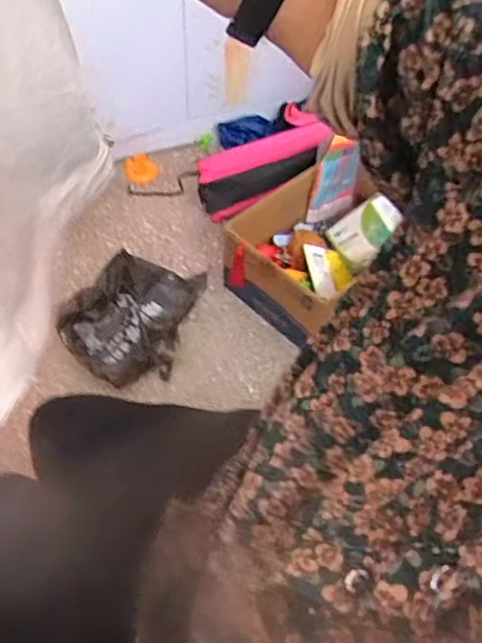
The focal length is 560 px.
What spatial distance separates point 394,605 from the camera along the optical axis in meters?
0.199

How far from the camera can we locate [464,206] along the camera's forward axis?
9.60 inches

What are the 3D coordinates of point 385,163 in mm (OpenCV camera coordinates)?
(67, -79, 294)

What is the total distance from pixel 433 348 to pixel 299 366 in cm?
10.5

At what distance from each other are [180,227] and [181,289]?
0.630ft

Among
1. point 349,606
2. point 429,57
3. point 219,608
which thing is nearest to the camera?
point 349,606

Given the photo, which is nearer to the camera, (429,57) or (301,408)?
(429,57)

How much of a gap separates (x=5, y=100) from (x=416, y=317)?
0.325 meters

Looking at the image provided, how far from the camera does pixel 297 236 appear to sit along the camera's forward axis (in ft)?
3.953

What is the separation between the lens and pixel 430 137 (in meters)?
0.269

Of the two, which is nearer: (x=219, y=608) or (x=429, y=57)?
(x=429, y=57)

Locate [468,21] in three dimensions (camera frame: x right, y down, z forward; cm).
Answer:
(8.4, -11.7, 23.8)

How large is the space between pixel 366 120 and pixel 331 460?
0.535 feet

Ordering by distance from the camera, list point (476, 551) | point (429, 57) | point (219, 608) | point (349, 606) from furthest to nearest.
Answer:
1. point (219, 608)
2. point (429, 57)
3. point (349, 606)
4. point (476, 551)

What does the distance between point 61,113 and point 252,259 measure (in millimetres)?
682

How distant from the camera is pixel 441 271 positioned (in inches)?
10.02

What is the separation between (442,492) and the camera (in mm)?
215

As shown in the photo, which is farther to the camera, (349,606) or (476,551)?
(349,606)

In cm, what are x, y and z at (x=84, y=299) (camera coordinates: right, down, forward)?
(-35.8, -5.1, 120.0)

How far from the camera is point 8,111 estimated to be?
399mm

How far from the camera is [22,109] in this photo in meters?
0.410

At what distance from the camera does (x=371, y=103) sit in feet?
0.916

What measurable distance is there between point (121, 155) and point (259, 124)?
36.6 centimetres
